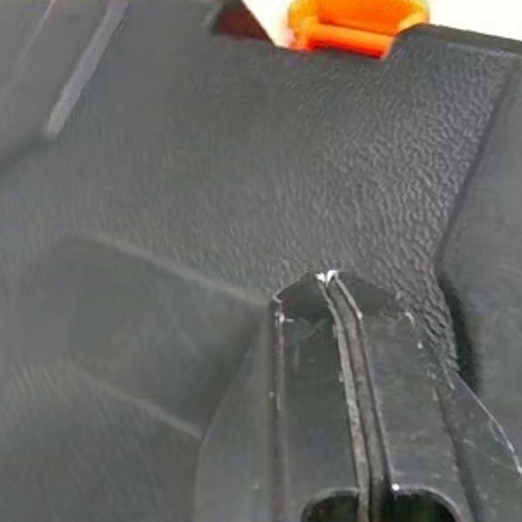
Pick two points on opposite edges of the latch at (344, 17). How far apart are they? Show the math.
True size ≈ 2.6 cm
Edges: (287, 12), (417, 24)
Size in pixels = √((417 − 287)² + (24 − 12)²) = 131 px
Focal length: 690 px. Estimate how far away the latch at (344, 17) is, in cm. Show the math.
Depth = focal length × true size / size in pixels = 690 × 2.6 / 131 = 13.7 cm
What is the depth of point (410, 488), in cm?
5.9
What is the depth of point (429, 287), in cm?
11.0
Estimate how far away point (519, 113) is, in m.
0.117
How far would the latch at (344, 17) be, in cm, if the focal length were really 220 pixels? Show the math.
Depth = focal length × true size / size in pixels = 220 × 2.6 / 131 = 4.4 cm
